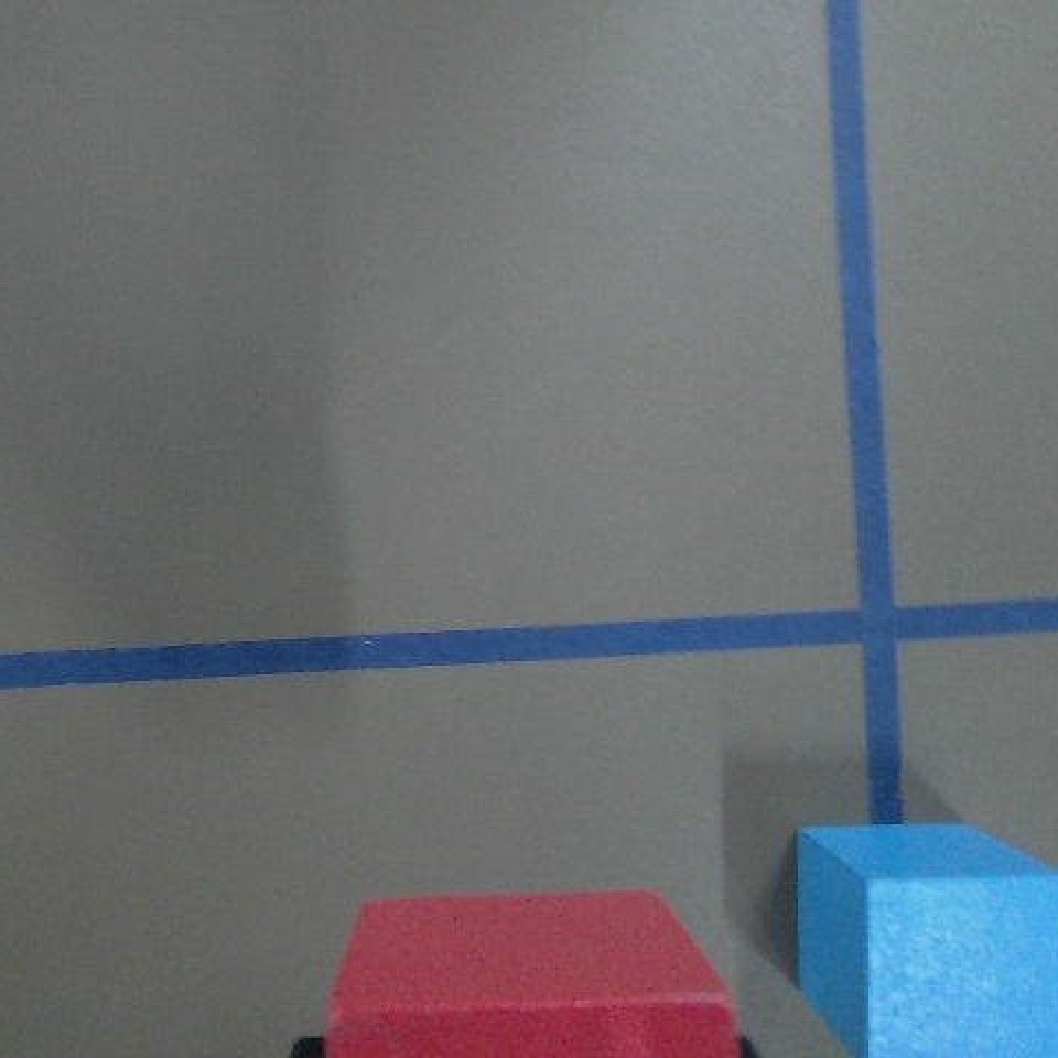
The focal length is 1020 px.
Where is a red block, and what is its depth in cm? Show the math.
Location: (574, 975)
Endpoints: (340, 975), (717, 975)
Apparent size = 717 − 340 = 377 px
Actual size ≈ 5.0 cm
Distance from the camera = focal length × actual size / apparent size = 1020 × 5.0 / 377 = 13.5 cm
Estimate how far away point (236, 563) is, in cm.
29.4
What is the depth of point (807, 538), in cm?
29.6
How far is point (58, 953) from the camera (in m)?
0.293
